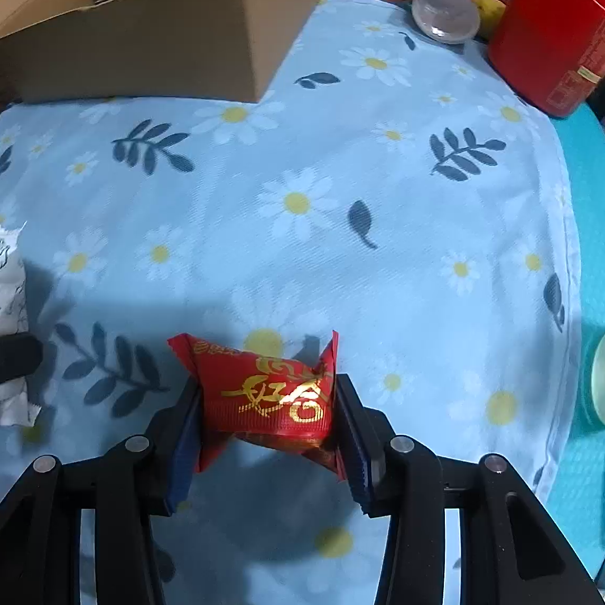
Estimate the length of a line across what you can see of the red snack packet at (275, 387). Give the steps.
True span ≈ 4.2 cm
Opposite edges: (201, 400), (335, 378)
Apparent span = √((335 − 201)² + (400 − 378)²) = 136 px
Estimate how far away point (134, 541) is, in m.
0.04
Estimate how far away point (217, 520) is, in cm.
11.0
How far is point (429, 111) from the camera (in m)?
0.16
